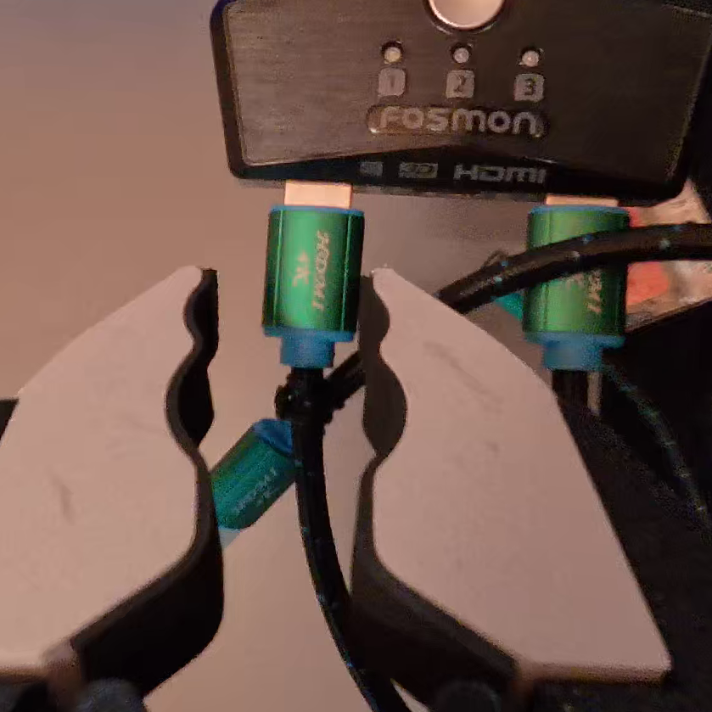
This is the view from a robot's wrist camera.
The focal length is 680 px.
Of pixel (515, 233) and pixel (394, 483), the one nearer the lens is pixel (394, 483).
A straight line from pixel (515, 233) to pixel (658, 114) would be 20.6 centimeters long.
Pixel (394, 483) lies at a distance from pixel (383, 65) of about 8.5 centimeters.
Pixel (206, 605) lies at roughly 7.2 centimeters from the camera.
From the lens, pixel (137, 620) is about 6.5 centimeters away.
